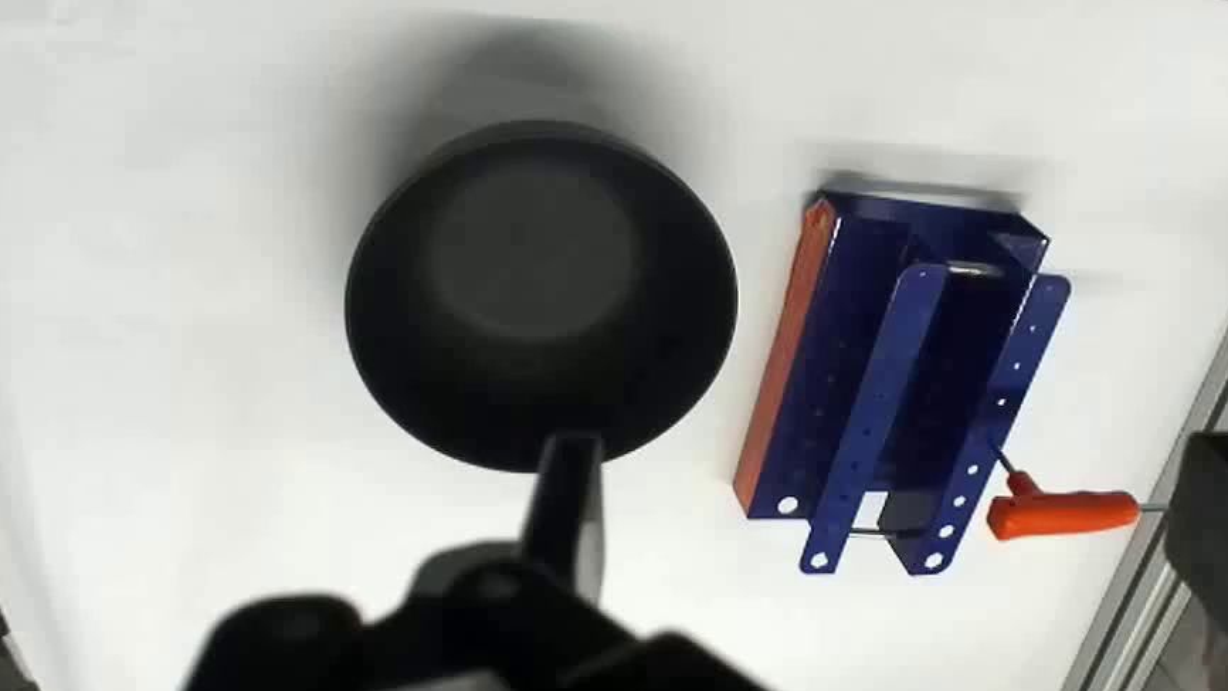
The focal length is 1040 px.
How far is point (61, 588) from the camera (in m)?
0.591
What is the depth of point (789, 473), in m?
0.634
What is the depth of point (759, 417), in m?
0.625
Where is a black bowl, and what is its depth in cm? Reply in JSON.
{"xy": [540, 298], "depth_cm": 54.9}
